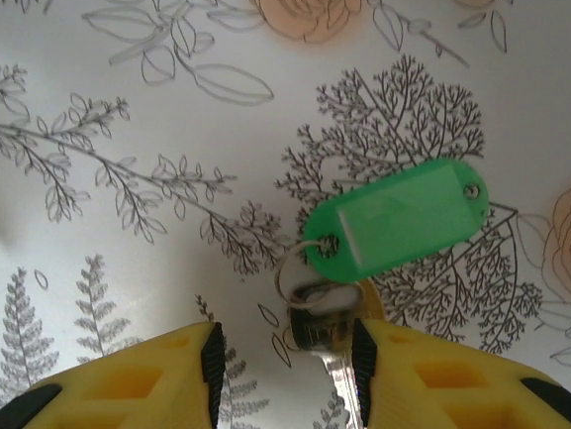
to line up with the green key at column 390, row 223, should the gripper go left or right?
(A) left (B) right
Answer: B
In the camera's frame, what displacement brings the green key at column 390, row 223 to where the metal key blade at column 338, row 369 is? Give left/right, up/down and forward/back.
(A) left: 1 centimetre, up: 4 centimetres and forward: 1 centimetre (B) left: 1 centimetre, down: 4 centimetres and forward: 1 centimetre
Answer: B
